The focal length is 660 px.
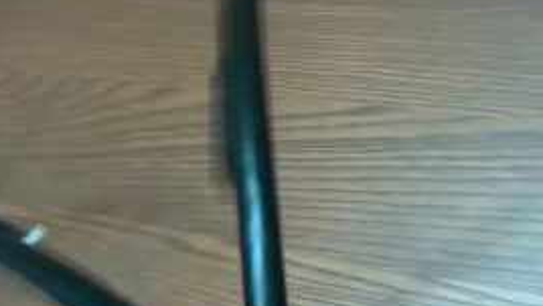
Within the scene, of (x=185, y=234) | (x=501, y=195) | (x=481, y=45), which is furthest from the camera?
(x=185, y=234)

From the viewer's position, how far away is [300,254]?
489 millimetres

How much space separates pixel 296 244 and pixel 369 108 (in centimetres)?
11.7

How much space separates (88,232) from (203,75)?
0.164 meters

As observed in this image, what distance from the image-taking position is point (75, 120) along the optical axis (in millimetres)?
602

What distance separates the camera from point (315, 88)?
1.715ft

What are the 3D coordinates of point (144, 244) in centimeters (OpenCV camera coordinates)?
(-10.2, 7.5, 54.0)

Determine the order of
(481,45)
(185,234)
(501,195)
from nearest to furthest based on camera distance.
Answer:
(501,195) → (481,45) → (185,234)

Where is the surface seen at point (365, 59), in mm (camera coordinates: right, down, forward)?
(75, -73, 514)

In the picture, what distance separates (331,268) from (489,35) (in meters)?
0.209

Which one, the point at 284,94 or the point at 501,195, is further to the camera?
the point at 284,94

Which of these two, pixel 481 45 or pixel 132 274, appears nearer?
pixel 481 45

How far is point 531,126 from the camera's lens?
0.452 metres

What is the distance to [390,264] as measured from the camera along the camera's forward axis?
462mm

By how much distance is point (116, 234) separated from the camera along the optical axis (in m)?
0.552

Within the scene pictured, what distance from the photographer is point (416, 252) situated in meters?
0.457

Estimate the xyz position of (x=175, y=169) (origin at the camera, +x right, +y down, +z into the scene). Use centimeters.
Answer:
(-7.8, 1.4, 54.9)

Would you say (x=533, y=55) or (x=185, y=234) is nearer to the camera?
(x=533, y=55)

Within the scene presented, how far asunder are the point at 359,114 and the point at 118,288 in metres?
0.239

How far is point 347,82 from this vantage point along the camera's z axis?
515mm

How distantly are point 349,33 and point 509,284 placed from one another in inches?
9.03

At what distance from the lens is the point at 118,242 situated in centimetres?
55.0

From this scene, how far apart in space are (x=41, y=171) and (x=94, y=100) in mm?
79
